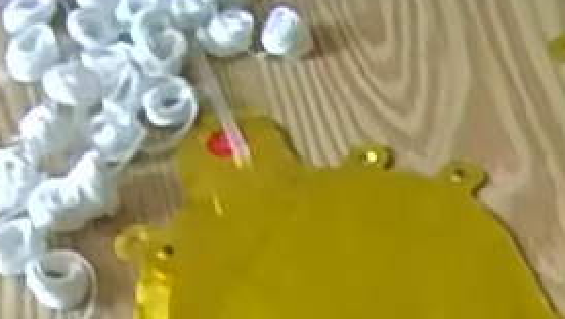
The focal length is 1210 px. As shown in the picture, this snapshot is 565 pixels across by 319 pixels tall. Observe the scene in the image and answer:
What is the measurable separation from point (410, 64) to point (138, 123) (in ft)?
0.37

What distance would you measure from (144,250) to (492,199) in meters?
0.13

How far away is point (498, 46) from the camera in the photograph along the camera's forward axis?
498mm

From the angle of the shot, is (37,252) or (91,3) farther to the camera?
(91,3)

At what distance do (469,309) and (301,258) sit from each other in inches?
2.45

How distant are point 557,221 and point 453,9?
0.411 ft

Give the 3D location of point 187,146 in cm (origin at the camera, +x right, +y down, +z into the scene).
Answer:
(-3.7, -0.5, 47.2)

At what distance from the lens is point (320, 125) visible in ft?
1.55

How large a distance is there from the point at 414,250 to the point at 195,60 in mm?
133

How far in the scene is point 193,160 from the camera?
18.40 inches

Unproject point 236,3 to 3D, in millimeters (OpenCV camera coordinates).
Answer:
(-20, -67, 518)

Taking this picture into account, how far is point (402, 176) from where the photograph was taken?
1.475 feet

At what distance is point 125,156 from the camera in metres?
0.47

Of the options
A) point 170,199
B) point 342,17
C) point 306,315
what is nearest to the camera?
point 306,315

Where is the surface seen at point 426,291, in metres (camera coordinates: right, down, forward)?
(0.049, 0.045, 0.413)

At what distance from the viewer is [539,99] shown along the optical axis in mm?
473

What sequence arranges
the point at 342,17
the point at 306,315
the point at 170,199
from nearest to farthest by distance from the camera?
the point at 306,315
the point at 170,199
the point at 342,17

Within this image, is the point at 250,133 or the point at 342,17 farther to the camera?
the point at 342,17

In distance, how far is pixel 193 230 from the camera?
0.44 m

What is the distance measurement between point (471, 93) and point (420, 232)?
3.00 inches

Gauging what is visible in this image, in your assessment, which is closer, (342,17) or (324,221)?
(324,221)

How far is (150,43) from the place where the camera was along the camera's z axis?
1.642ft

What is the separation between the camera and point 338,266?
1.391 ft
